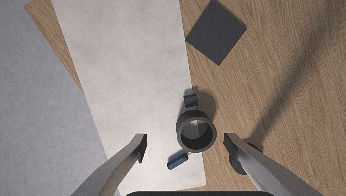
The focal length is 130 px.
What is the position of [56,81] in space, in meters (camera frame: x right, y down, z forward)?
(-0.930, -0.135, 1.063)

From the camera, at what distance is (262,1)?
0.290 m

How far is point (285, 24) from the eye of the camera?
11.89 inches

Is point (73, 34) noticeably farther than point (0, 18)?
No

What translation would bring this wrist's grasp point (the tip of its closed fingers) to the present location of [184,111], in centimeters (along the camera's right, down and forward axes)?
(1.7, -0.8, 20.4)

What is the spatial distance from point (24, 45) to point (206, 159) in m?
1.463

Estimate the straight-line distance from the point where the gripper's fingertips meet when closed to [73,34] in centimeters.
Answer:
33.4

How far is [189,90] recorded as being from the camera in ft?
1.088

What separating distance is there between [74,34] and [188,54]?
257 mm

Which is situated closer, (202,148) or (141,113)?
(202,148)

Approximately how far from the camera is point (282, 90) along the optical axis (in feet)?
1.115

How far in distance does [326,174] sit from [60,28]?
0.823m

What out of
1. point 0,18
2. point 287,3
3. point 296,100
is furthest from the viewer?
point 0,18

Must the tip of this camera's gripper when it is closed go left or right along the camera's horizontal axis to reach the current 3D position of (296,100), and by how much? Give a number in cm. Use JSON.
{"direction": "right", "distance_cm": 30.9}

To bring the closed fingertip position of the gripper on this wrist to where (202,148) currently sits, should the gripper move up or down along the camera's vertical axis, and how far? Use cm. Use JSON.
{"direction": "down", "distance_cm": 7.7}

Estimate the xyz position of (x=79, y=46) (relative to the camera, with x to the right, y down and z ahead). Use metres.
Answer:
(-0.210, -0.116, 0.301)

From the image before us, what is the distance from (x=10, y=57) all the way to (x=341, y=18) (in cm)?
176.6

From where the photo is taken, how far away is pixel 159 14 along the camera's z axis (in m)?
0.289

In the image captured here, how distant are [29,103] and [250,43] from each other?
5.223 feet

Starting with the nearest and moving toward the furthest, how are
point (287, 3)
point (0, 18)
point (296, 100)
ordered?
point (287, 3), point (296, 100), point (0, 18)

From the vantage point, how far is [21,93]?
42.60 inches

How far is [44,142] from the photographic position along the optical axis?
1.194 metres

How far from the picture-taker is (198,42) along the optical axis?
0.301 metres

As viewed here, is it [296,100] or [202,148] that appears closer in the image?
[202,148]

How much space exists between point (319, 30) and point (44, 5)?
0.610 metres

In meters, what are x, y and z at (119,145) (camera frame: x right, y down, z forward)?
(-0.148, 0.129, 0.365)

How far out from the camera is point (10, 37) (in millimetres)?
979
